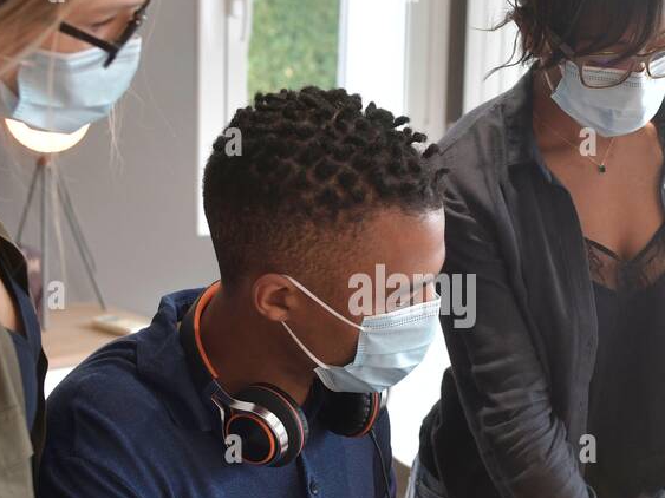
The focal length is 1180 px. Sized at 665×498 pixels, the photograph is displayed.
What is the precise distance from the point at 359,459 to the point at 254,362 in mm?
190

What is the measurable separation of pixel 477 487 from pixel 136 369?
55 centimetres

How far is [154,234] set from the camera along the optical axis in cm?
296

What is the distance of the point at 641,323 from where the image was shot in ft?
4.79

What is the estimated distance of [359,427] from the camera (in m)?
1.21

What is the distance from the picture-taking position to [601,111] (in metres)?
1.42

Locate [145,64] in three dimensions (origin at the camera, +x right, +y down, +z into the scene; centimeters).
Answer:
(-44, -44, 293)

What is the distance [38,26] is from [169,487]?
451 mm

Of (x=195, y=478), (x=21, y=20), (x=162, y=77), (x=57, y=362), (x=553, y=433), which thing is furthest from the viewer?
(x=162, y=77)

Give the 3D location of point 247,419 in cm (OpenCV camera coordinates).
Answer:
(-8, 16, 109)

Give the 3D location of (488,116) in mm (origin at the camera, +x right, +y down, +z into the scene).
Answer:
(192, -162, 1460)

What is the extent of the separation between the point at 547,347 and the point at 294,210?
43 cm

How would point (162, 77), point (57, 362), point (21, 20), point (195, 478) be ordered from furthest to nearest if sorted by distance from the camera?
point (162, 77) > point (57, 362) > point (195, 478) > point (21, 20)

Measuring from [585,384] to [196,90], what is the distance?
175 centimetres

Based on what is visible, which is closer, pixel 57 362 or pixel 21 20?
pixel 21 20

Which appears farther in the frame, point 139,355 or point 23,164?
point 23,164

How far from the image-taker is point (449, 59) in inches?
134

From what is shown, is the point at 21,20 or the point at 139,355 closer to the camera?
the point at 21,20

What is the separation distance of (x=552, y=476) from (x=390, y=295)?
1.04ft

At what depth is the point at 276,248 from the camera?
114 cm

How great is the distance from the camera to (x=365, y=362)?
3.85ft

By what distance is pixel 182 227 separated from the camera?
2993 mm

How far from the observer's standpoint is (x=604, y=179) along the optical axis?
1497 millimetres
